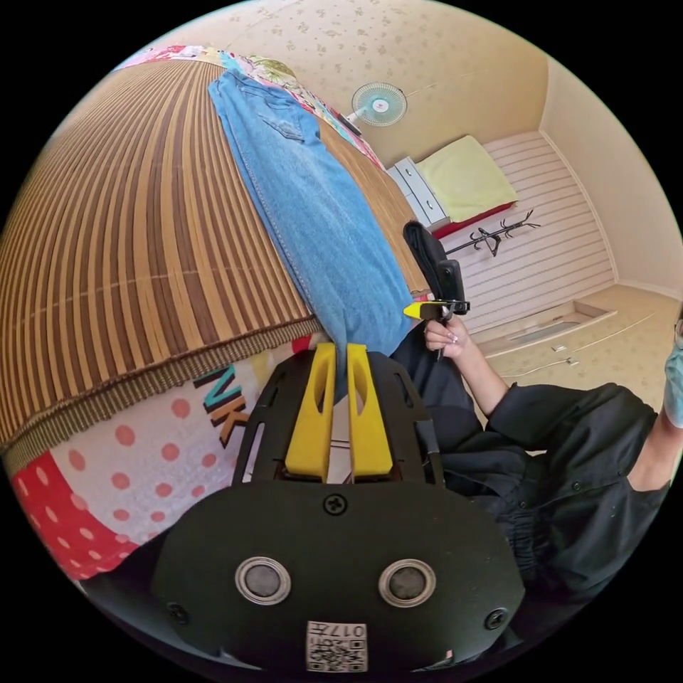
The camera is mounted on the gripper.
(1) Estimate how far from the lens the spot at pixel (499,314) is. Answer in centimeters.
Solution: approximately 235.7cm
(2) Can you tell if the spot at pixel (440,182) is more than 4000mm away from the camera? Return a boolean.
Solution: false
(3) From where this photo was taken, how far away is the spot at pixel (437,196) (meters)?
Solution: approximately 1.896m
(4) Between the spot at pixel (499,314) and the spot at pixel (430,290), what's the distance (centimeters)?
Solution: approximately 245.1cm
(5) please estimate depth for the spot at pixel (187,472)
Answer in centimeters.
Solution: approximately 8.4cm
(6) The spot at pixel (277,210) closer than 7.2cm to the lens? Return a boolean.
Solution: false
